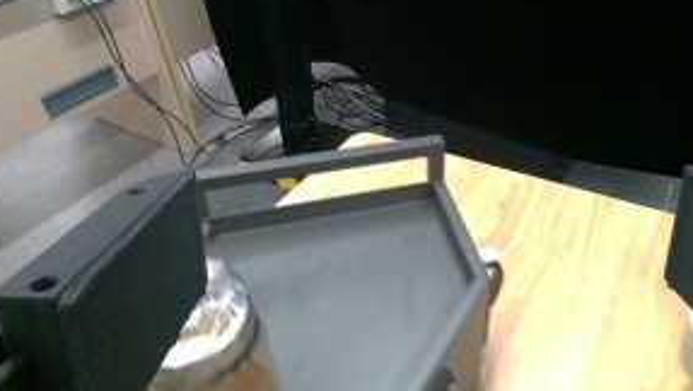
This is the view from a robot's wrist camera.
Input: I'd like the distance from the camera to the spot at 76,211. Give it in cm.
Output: I'd say 184.3 cm.
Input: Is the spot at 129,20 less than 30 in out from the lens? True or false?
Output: False.
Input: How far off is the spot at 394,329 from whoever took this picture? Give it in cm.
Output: Close to 34.5 cm.
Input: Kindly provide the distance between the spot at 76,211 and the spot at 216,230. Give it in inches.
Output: That's roughly 64.1 in.
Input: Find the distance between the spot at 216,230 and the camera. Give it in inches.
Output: That's 16.9 in.
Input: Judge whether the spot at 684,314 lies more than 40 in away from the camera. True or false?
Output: False.
